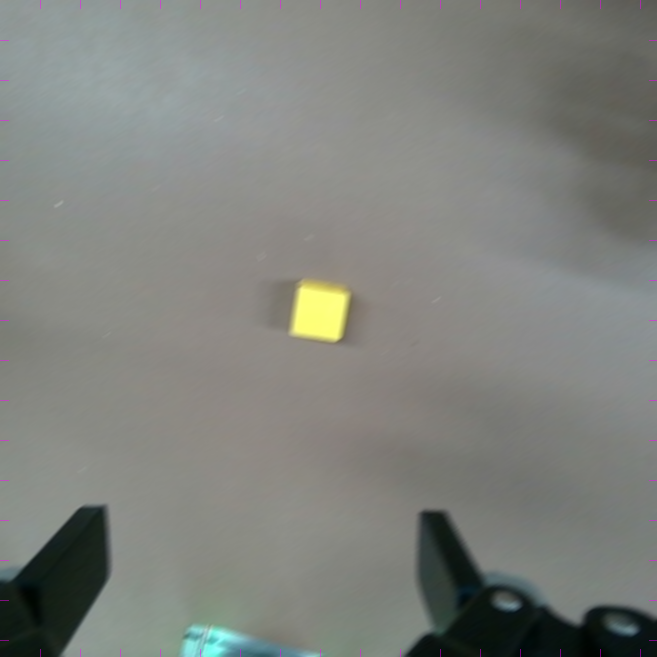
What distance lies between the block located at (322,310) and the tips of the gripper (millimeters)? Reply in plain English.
The distance from the fingertips to the block located at (322,310) is 374mm.
